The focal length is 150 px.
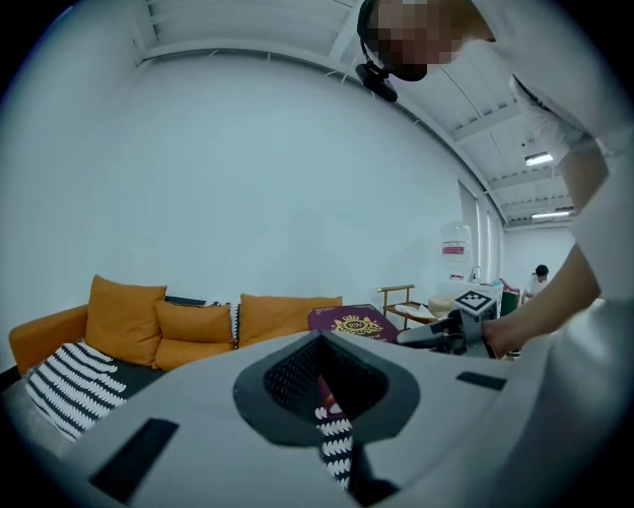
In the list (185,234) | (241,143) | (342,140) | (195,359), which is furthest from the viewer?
(342,140)

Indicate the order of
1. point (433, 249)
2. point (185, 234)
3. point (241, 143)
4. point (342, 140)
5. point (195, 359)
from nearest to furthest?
point (195, 359) < point (185, 234) < point (241, 143) < point (342, 140) < point (433, 249)

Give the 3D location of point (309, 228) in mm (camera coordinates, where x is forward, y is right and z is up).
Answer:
(947, -45, 162)

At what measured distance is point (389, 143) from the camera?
1234 mm

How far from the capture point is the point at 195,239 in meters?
0.72

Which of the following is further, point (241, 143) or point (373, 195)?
point (373, 195)

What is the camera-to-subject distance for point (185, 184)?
69.7 cm

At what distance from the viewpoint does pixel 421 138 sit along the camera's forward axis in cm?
147.0

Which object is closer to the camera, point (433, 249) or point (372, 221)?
point (372, 221)

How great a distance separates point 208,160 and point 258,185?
0.37 m

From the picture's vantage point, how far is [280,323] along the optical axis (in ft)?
2.18

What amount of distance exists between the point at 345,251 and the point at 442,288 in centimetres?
90.6

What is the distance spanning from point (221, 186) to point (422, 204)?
1746 millimetres

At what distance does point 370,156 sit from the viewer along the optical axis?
1.14 meters

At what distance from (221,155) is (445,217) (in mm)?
2306

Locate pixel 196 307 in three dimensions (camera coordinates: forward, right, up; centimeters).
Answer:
(57.8, -55.3, -24.5)

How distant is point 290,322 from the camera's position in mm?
678

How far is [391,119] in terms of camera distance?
4.231ft

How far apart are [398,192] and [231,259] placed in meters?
1.41

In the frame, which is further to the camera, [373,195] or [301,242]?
[373,195]

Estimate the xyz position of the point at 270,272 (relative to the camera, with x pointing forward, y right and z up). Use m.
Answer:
(0.861, -0.269, -0.109)

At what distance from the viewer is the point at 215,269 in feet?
2.49

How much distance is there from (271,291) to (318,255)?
355 millimetres
